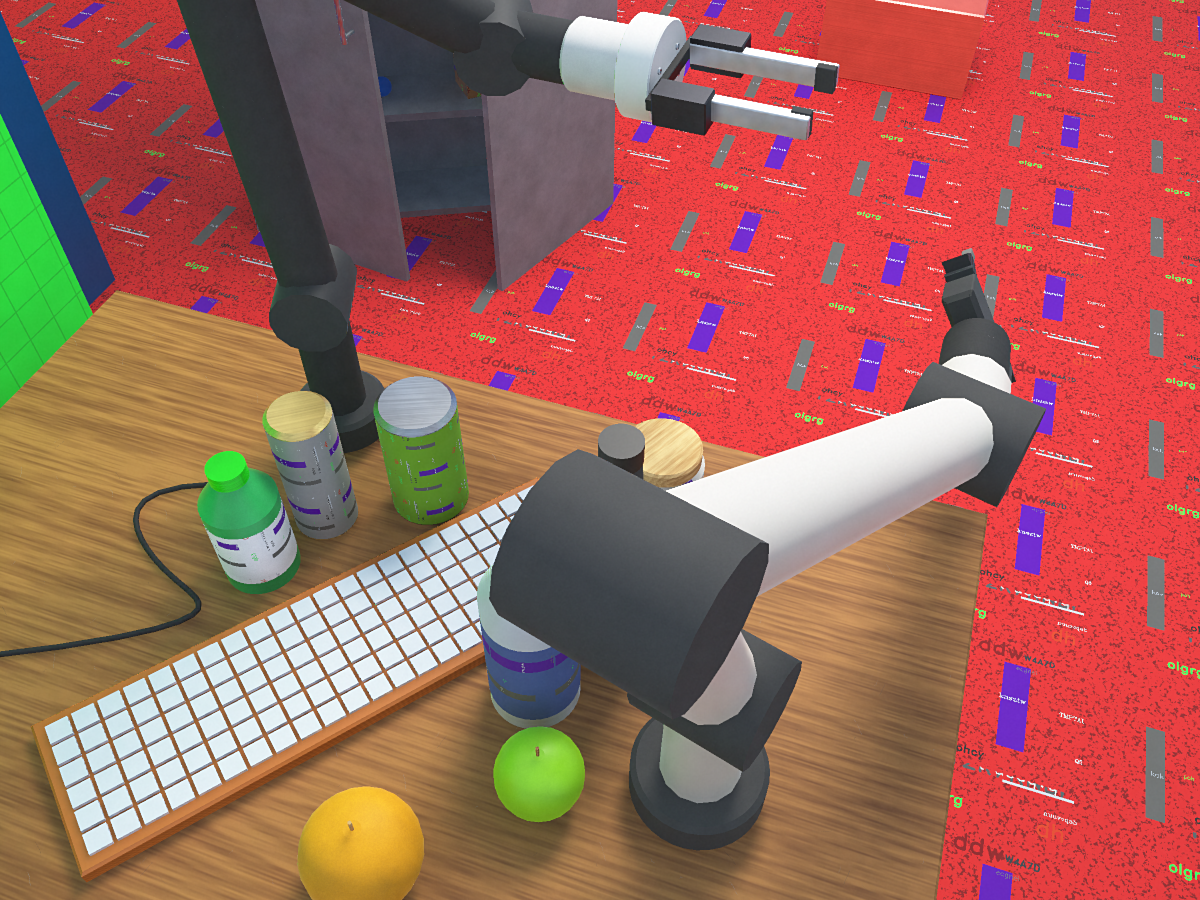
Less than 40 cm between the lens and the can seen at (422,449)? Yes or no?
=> no
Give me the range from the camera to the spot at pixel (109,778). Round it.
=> 75 cm
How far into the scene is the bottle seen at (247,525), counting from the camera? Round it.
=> 81 cm
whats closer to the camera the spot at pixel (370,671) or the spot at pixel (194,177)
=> the spot at pixel (370,671)
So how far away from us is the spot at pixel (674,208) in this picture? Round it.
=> 259 cm
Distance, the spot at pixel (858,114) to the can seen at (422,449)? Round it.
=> 237 cm
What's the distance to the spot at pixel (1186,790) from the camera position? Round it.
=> 164 cm
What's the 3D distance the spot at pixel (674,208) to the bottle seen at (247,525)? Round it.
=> 195 cm
